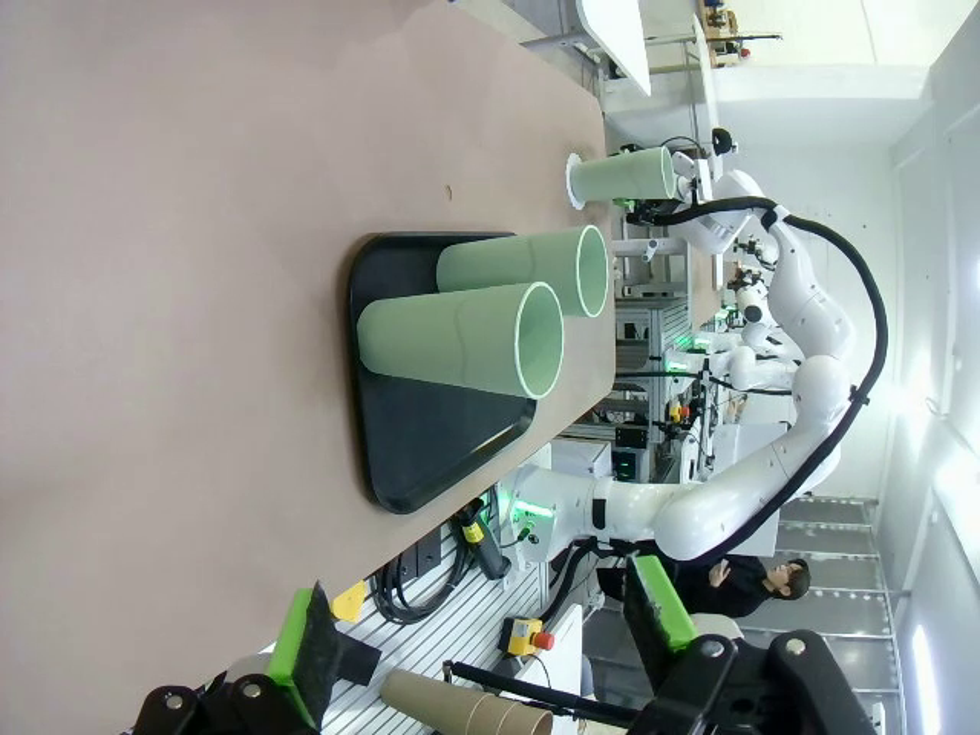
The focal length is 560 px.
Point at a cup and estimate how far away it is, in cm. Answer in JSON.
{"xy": [567, 259], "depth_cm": 47.1}
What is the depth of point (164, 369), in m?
0.307
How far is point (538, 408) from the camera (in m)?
0.792
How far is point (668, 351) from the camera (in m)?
2.653
